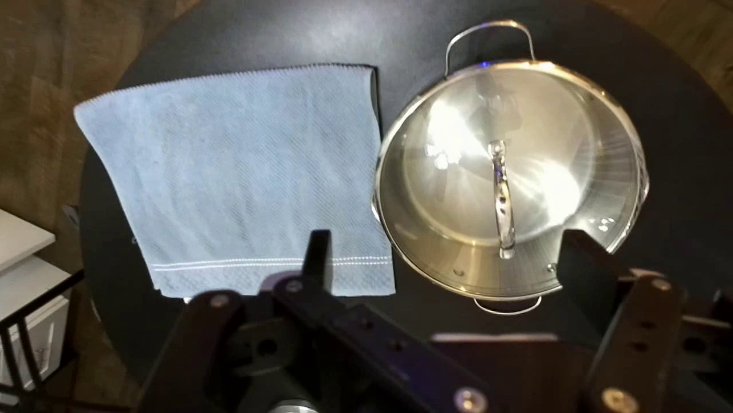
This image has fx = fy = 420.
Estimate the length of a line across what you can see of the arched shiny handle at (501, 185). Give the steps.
True span ≈ 11.5 cm
Edge pixels: (497, 140), (508, 258)
Span in the image = sqrt((508 - 497)^2 + (258 - 140)^2) = 119 px
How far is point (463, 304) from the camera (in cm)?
60.1
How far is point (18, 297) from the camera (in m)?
1.760
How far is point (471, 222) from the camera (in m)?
0.547
